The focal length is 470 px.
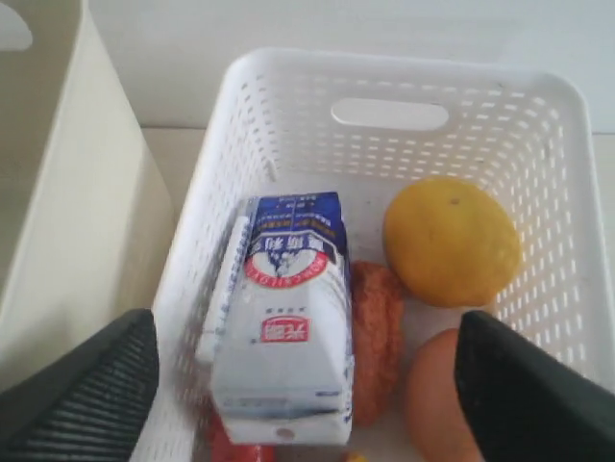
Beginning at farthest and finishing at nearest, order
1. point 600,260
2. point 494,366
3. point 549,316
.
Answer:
point 549,316
point 600,260
point 494,366

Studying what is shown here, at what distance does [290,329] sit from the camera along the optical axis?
0.552 ft

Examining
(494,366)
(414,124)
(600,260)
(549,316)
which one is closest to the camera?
(494,366)

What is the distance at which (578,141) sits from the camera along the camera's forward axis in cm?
18.0

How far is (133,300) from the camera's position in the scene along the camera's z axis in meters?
0.19

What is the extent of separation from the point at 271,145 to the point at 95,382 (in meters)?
0.18

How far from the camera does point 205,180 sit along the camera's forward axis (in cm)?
17.9

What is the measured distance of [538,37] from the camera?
220 mm

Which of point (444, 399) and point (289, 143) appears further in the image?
point (289, 143)

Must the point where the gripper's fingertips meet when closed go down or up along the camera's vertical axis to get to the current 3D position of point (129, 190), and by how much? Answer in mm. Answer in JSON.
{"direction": "up", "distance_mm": 42}

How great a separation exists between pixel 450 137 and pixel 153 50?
0.506 ft

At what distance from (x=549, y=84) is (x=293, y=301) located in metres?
0.13

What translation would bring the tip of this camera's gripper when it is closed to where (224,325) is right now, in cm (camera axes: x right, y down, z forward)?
(-3.1, 0.8, 5.3)

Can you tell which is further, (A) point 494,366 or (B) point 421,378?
(B) point 421,378

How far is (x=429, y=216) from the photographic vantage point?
206 mm

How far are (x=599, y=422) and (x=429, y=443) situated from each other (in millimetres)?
130

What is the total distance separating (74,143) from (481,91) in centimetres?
15.7

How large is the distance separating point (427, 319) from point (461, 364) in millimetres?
114

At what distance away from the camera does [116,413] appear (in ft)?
0.32

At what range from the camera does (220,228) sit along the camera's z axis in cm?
20.2

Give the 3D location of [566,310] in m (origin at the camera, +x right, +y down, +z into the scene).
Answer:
(0.092, 0.035, 0.169)

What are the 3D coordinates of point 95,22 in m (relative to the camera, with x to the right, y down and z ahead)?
(-0.100, -0.090, 0.228)

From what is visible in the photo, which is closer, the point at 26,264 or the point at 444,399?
the point at 26,264

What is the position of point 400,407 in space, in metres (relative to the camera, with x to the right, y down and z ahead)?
(0.042, 0.086, 0.210)

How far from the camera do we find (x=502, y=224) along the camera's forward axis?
0.20 metres

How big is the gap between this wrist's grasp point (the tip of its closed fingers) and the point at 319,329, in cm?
4.9

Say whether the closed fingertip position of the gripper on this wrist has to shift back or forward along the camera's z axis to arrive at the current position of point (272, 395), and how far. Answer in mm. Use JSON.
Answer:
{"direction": "forward", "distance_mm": 37}
